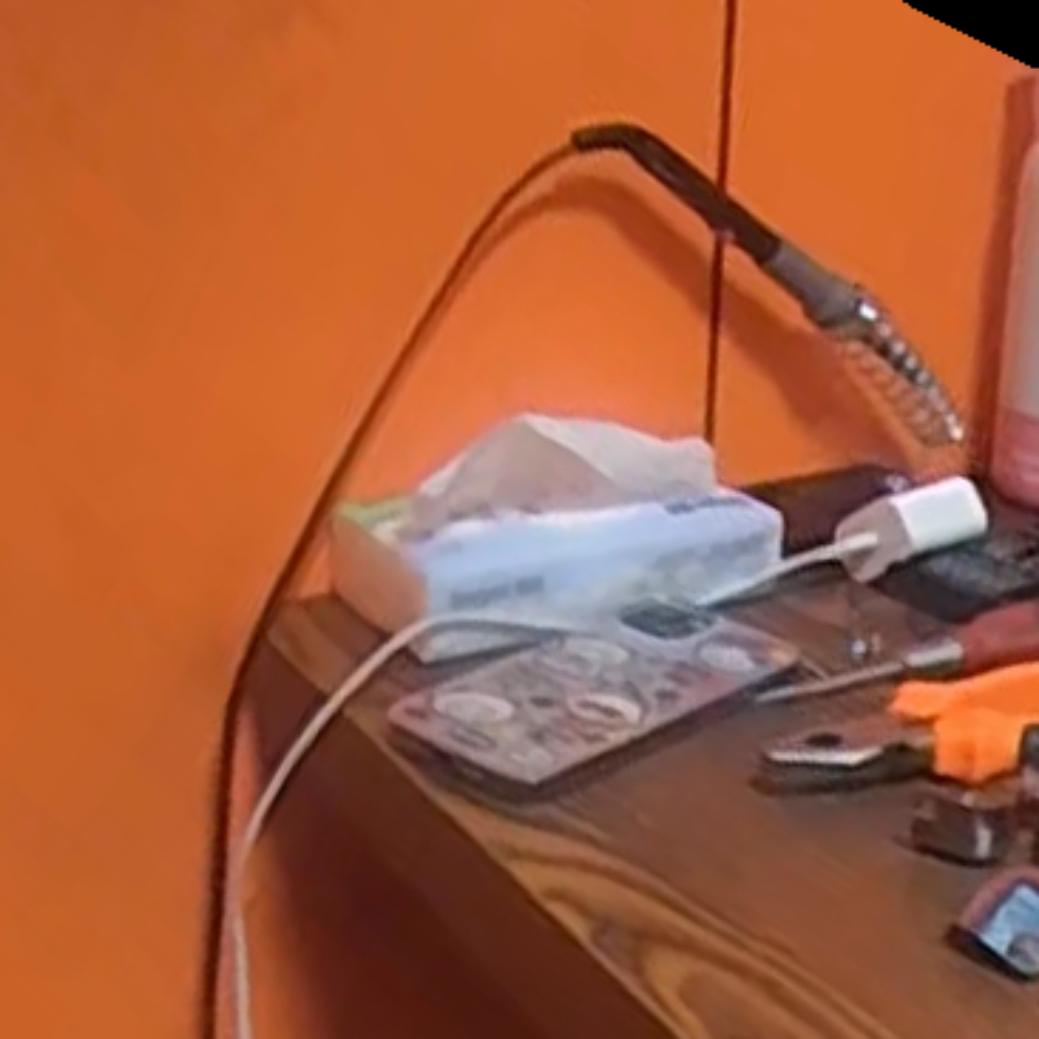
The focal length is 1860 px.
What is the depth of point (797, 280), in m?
0.73
